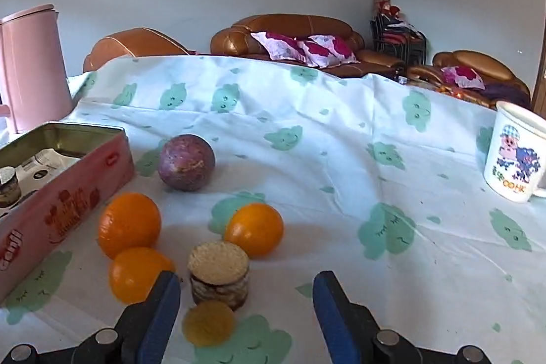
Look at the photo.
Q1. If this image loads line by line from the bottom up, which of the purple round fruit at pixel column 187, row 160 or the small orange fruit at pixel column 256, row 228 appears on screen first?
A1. the small orange fruit

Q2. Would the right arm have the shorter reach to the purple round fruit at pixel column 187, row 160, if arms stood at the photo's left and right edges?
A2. no

